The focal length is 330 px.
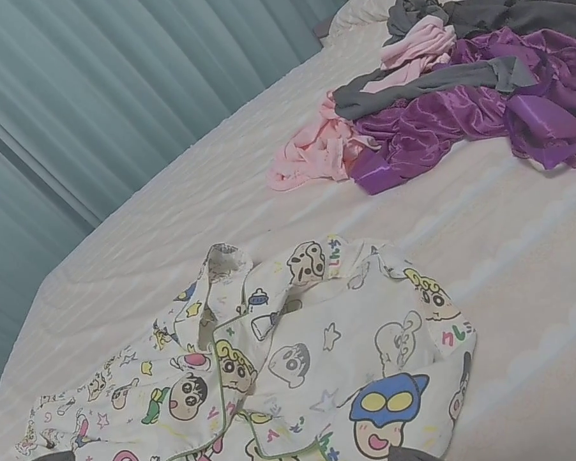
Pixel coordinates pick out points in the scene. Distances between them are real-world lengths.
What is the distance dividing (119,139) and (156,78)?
0.320 metres

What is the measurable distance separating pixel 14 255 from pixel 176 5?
145.9 cm

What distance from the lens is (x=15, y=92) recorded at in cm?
110.5

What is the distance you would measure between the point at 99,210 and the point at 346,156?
1.402 metres

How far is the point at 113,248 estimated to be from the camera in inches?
32.62

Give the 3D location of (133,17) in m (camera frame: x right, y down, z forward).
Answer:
(-0.602, -0.931, 1.207)

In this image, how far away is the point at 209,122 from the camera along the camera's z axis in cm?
149.8

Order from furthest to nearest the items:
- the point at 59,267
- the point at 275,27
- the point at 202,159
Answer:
the point at 275,27, the point at 59,267, the point at 202,159

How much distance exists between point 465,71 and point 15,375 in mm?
1110

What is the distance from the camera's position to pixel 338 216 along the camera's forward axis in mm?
393

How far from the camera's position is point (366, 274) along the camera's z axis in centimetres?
25.2

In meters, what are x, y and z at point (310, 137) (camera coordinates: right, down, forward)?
(0.039, -0.155, 0.561)

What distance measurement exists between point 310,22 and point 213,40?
499 millimetres

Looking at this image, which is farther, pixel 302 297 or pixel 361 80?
pixel 361 80

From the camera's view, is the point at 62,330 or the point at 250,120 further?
the point at 250,120

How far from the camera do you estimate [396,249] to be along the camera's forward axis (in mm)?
274

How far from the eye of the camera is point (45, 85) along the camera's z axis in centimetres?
115.7

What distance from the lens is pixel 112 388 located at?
1.202 feet

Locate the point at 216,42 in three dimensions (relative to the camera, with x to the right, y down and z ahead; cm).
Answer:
(-28.2, -84.2, 137.8)

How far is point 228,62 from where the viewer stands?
1.429 metres

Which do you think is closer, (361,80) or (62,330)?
(361,80)

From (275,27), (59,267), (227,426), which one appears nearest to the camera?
(227,426)

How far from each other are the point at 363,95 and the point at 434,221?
0.702ft
